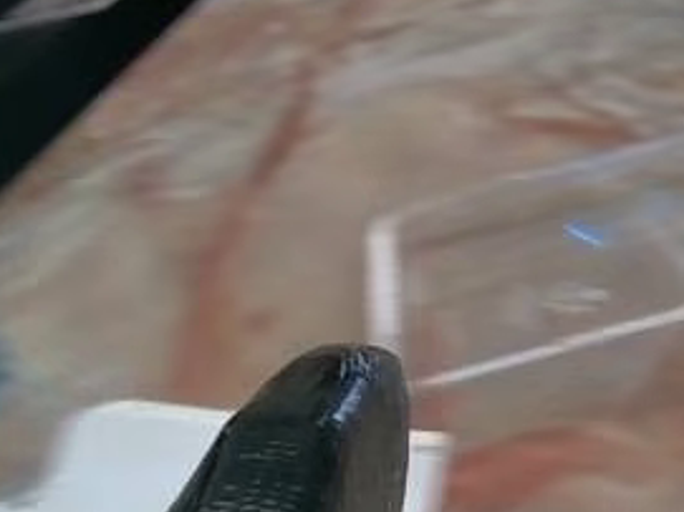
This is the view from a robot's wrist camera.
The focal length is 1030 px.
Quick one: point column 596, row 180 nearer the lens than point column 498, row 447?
no
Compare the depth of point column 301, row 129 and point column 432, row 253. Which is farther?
point column 301, row 129
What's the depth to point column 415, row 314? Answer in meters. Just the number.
0.319
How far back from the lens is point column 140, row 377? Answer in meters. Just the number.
0.345
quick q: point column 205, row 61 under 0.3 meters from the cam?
no
